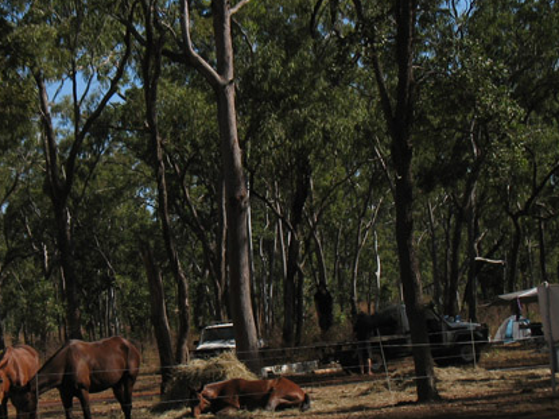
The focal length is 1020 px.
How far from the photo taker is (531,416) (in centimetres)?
1549

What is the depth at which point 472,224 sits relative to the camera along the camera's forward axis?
3973 centimetres

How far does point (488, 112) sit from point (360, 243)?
26889 millimetres

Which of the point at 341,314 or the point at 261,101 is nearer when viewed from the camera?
the point at 261,101

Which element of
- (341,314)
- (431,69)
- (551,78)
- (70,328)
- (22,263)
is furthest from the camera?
(22,263)

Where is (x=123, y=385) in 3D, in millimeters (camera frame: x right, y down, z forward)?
(-2404, 2718, 15562)

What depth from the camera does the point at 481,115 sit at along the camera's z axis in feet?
74.4

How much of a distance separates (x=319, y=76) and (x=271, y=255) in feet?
69.6

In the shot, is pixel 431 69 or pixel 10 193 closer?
pixel 431 69

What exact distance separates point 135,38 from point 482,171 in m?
14.1

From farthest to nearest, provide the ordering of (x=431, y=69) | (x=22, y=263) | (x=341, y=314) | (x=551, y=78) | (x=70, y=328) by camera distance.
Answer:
(x=22, y=263)
(x=341, y=314)
(x=551, y=78)
(x=70, y=328)
(x=431, y=69)

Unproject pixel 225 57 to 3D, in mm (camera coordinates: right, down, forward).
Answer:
(-1220, -3415, 23171)

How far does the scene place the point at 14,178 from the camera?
5019 centimetres

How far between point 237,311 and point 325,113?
1171 cm

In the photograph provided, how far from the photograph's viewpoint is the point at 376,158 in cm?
4123

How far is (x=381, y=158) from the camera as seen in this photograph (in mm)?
40395

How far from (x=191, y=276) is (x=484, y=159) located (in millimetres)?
41247

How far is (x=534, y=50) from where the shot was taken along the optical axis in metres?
35.6

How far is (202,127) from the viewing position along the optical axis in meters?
36.6

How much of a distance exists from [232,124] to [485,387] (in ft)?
26.0

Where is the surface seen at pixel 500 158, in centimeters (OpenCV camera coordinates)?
(454, -105, 2168)

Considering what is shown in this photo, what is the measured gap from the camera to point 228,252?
22.7 meters

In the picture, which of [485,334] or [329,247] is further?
[329,247]
